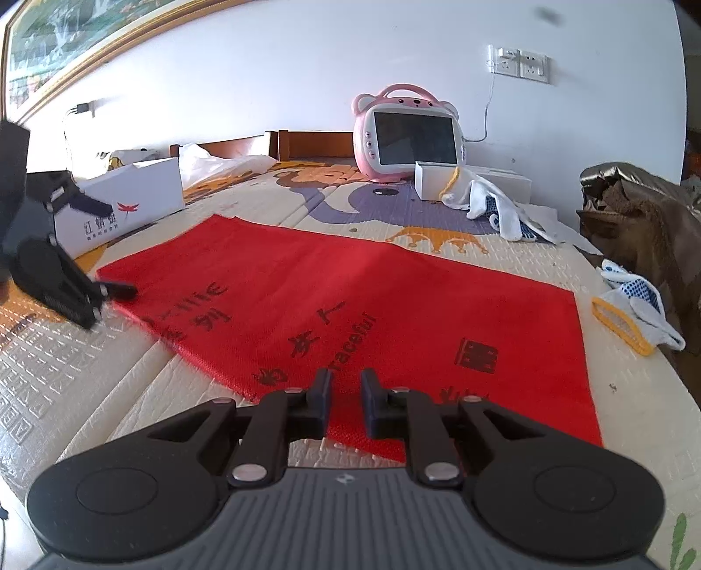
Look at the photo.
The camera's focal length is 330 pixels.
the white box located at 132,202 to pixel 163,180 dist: 7 centimeters
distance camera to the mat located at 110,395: 16 centimeters
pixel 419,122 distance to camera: 61 centimeters
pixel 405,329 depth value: 21 centimeters
